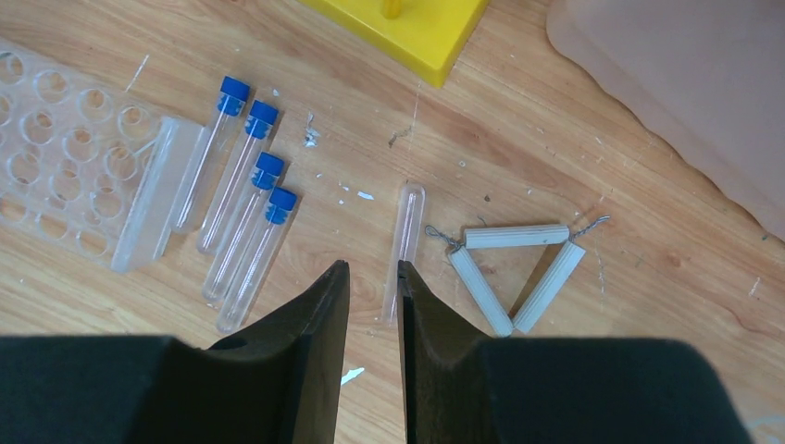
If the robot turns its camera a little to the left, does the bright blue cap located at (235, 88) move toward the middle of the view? Yes.
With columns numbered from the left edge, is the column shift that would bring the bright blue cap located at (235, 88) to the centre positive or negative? Positive.
